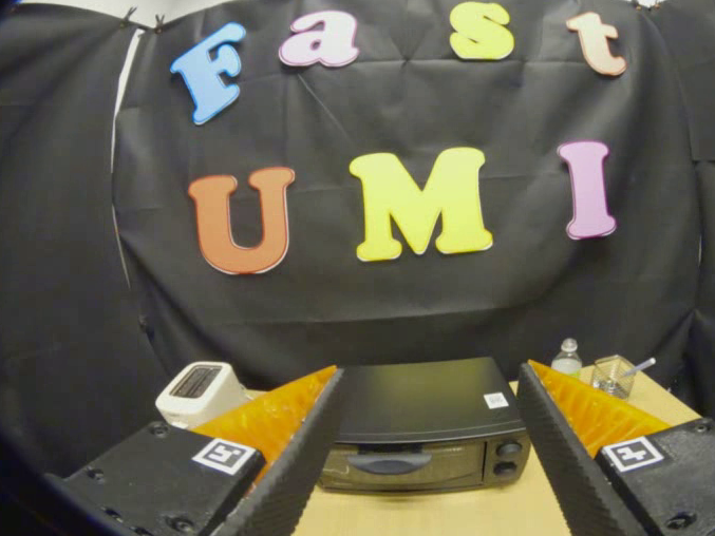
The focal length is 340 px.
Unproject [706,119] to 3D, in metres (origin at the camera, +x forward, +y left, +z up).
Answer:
(0.511, -1.047, 0.514)

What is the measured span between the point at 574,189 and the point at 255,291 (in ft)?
3.000

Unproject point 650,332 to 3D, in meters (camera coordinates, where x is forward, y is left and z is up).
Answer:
(0.768, -0.905, -0.276)

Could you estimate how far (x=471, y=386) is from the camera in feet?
1.619

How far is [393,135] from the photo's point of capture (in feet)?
2.626

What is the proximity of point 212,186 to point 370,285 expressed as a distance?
1.748ft

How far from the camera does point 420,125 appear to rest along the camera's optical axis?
0.787m

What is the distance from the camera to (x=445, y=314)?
847 millimetres

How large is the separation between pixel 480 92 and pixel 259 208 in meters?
0.687

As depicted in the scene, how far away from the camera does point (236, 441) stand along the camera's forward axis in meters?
0.088

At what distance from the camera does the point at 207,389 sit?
0.577 meters

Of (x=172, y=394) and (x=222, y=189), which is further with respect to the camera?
(x=222, y=189)

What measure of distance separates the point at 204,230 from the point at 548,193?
0.942m

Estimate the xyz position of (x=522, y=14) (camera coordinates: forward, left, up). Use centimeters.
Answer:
(67.0, -45.7, 91.2)

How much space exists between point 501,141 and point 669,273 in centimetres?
72.1

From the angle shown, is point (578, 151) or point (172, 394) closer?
point (172, 394)

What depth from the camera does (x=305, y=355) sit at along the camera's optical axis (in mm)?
901

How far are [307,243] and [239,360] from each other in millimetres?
444

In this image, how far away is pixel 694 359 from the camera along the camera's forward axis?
68.6cm

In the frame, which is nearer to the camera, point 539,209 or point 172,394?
point 172,394

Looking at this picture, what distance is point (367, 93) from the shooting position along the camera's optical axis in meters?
0.782
